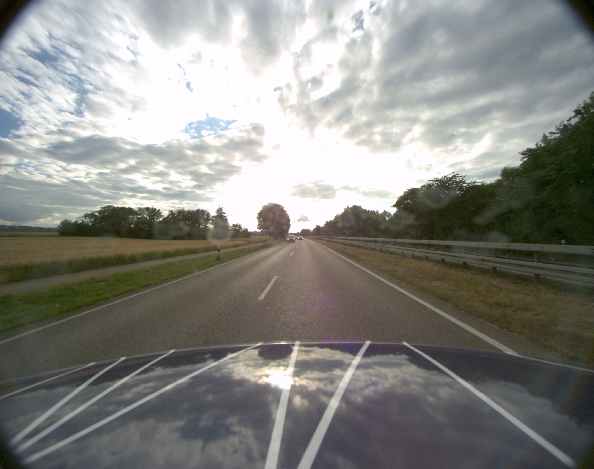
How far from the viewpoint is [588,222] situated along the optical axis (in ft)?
48.1

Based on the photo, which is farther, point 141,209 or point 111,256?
point 141,209

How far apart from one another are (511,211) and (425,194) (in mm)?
11184

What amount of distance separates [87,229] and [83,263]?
58018 millimetres

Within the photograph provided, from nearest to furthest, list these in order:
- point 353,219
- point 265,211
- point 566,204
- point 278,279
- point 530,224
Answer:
point 278,279
point 566,204
point 530,224
point 265,211
point 353,219

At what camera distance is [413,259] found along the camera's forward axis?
496 inches

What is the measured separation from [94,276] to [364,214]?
2337 inches

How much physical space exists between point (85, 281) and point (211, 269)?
702 centimetres

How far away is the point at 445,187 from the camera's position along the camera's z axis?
26574 mm

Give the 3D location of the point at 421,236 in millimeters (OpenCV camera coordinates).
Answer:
(20100, -48, 34107)

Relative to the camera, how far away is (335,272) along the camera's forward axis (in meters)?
8.95

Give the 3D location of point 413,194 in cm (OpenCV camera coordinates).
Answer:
(1931, -697, 3481)

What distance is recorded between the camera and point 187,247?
29.2 meters

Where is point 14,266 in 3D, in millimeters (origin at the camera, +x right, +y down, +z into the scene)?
(-15076, 1578, 11087)

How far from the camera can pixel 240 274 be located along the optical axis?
9366mm

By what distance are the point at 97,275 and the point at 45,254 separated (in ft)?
31.2

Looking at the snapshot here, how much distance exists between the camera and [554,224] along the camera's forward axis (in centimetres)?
1625

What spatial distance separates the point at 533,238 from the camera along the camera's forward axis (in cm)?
1721

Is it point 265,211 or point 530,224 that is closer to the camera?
point 530,224

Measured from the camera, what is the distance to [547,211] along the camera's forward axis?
49.3 ft

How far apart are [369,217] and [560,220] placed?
142 feet

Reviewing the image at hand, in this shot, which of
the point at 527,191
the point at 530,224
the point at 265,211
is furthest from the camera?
the point at 265,211

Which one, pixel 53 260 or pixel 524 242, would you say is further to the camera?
pixel 524 242
